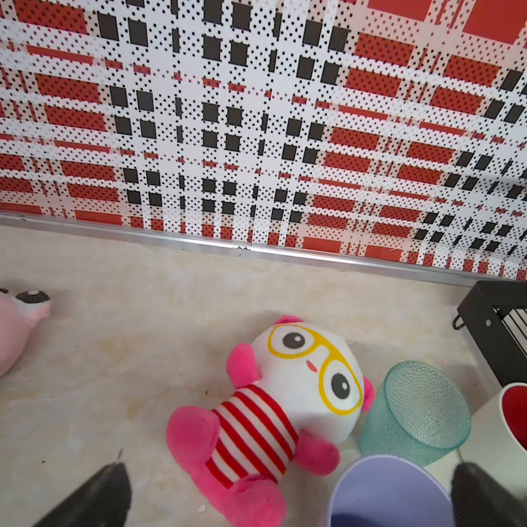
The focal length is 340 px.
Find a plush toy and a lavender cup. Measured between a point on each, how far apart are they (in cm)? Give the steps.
Plush toy: pixel (300, 390), depth ≈ 30.0 cm
Lavender cup: pixel (378, 514), depth ≈ 26.1 cm
Gap in the image plane ≈ 9.8 cm
Depth gap = 30.0 - 26.1 = 3.9 cm
Straight-line distance = √(gap in the image plane² + depth gap²) = √(9.8² + 3.9²) = 10.5 cm
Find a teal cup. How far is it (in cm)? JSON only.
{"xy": [416, 408], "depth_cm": 28.5}
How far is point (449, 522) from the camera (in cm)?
21.1
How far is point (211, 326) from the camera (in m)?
0.42
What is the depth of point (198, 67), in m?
0.40
